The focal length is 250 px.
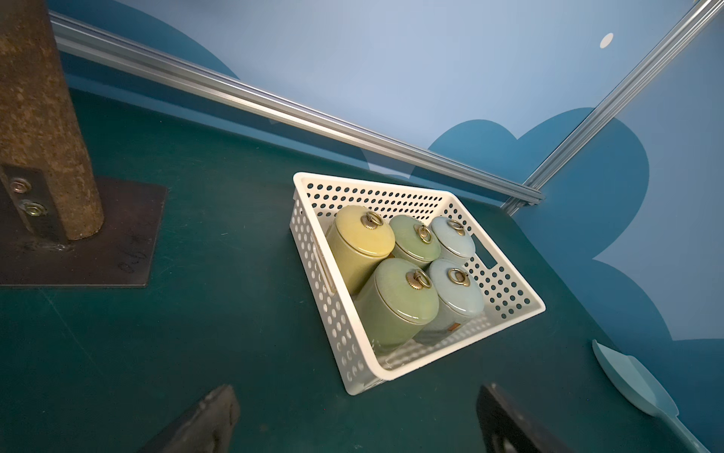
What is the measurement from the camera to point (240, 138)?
44.6 centimetres

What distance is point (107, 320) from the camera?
212 mm

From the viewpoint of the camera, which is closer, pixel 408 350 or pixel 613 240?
pixel 408 350

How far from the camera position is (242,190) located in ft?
1.22

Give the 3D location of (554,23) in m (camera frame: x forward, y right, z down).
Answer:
(0.482, 0.375, -0.393)

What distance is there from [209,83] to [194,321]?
12.66 inches

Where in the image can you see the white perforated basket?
(352, 341)

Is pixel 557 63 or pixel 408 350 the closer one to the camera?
pixel 408 350

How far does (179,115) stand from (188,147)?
0.291 ft

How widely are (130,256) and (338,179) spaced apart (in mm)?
242

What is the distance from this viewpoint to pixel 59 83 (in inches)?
6.60

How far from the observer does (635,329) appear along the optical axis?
56.6cm

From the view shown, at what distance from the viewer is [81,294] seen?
215 mm

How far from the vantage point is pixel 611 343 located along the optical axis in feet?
1.88

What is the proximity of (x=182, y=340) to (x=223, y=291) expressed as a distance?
5.5cm

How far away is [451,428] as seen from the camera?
28.4 centimetres

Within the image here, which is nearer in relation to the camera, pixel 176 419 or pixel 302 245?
pixel 176 419

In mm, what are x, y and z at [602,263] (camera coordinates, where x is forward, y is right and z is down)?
(625, 605, 43)
